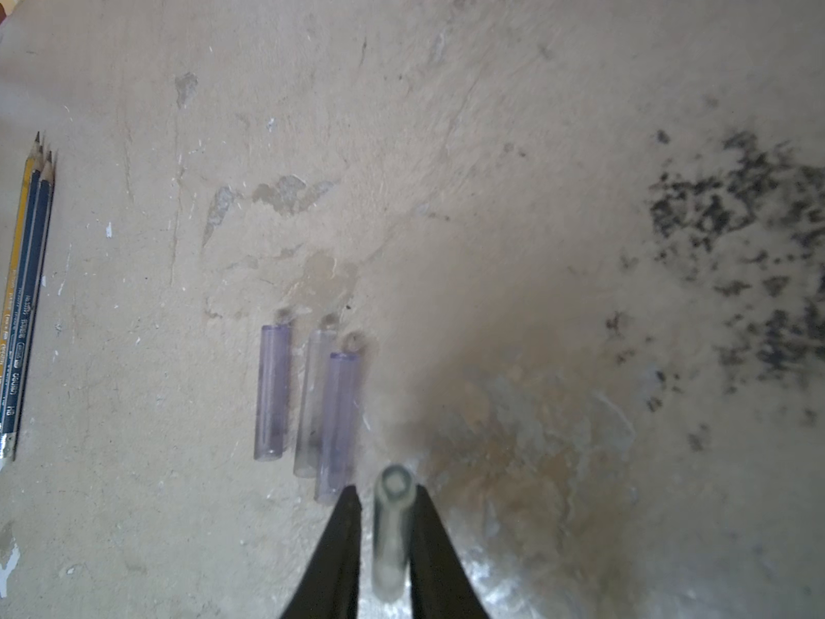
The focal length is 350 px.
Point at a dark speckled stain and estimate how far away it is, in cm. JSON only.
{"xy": [779, 220], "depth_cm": 8.2}
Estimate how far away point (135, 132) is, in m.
0.193
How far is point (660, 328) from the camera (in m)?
0.090
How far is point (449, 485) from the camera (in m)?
0.108
